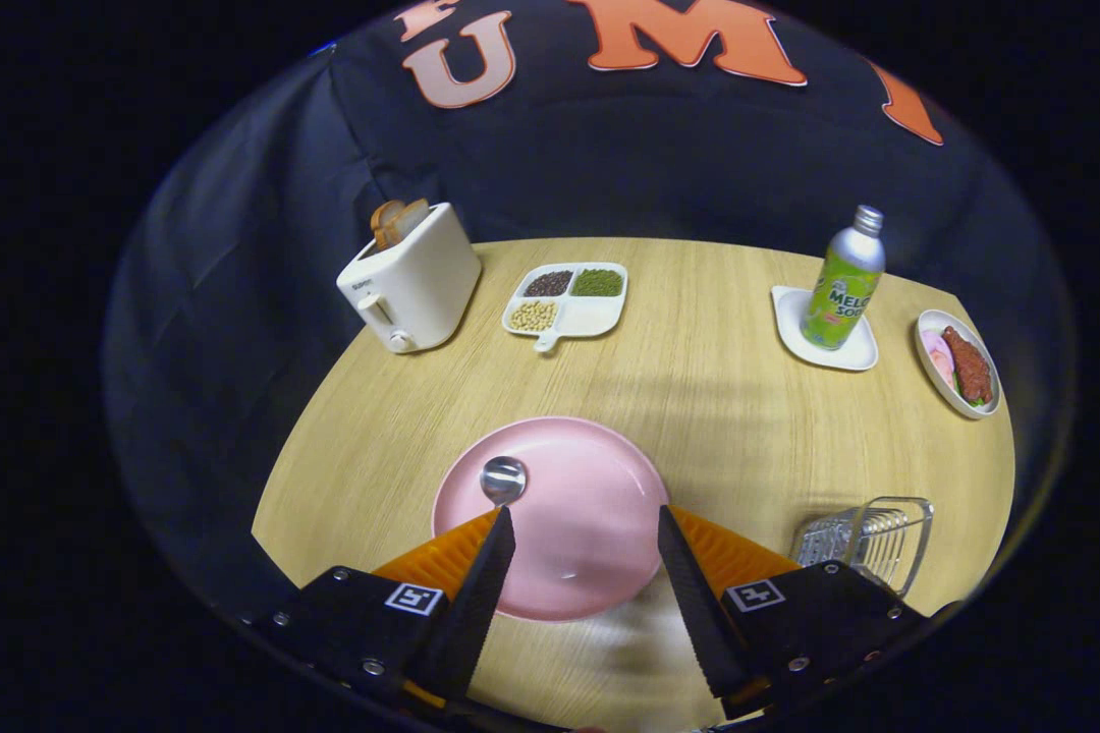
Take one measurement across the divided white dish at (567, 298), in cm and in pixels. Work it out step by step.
True size ≈ 18.3 cm
Edges: (502, 323), (628, 281)
Size in pixels = √((628 − 502)² + (323 − 281)²) = 133 px
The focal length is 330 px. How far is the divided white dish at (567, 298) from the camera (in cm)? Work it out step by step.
Depth = focal length × true size ÷ size in pixels = 330 × 18.3 ÷ 133 = 45.4 cm
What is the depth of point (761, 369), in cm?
32.5
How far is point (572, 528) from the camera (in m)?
0.26
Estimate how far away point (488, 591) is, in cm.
9.0
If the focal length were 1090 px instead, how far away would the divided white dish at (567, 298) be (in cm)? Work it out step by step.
Depth = focal length × true size ÷ size in pixels = 1090 × 18.3 ÷ 133 = 150.0 cm
